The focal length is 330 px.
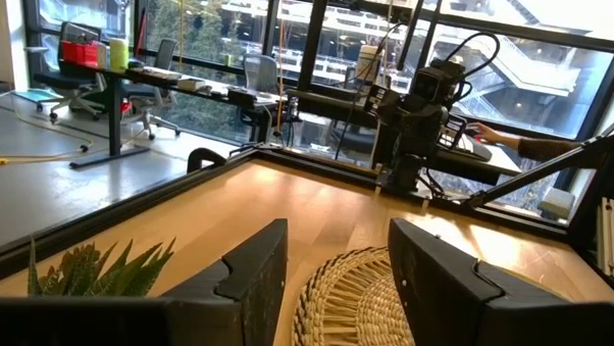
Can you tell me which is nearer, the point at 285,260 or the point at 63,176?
the point at 285,260

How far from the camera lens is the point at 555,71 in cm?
300.1

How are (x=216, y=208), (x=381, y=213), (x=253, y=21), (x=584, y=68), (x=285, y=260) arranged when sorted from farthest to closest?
1. (x=253, y=21)
2. (x=584, y=68)
3. (x=381, y=213)
4. (x=216, y=208)
5. (x=285, y=260)

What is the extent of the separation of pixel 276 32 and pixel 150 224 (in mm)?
3531

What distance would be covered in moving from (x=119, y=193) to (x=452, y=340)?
2765mm

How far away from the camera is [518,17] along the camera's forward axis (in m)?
2.952

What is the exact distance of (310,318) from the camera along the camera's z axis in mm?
333

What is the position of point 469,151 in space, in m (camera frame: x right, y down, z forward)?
(0.535, -0.070, 1.077)

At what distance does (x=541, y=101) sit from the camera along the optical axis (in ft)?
10.119

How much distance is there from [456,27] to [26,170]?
3827 mm

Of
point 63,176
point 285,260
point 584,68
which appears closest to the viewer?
point 285,260

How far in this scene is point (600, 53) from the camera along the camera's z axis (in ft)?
9.506

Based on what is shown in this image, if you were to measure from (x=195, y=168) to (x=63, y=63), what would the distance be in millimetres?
2541

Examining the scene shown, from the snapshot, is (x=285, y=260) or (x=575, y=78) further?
(x=575, y=78)

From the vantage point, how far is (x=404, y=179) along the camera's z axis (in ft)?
2.469

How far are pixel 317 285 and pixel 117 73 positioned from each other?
8.472 ft

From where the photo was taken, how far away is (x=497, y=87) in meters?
3.148

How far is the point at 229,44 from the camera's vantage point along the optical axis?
373.8 centimetres

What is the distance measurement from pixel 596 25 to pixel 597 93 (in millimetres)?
591

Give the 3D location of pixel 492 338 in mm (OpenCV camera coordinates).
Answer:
(31, 28, 55)

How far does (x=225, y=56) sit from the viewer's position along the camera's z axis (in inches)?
148.97

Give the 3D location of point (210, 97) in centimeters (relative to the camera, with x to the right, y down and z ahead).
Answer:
(-63.9, -49.9, 220.3)

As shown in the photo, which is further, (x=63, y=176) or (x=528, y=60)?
(x=528, y=60)
